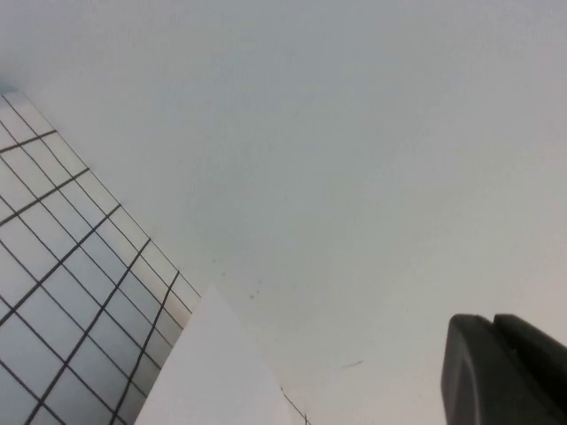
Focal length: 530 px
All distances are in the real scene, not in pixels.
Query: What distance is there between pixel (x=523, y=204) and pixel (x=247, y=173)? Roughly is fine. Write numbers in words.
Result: eleven inches
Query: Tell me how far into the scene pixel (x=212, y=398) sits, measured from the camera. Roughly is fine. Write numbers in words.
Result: seventeen inches
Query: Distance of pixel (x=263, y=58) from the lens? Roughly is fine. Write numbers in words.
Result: nineteen inches
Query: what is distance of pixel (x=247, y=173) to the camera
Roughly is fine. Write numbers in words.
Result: twenty-one inches
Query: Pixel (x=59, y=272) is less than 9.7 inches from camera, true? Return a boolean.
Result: false
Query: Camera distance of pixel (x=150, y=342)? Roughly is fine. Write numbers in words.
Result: eighteen inches
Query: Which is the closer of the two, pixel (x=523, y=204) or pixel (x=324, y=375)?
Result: pixel (x=523, y=204)
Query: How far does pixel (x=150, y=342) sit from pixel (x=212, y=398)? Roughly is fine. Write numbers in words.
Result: three inches
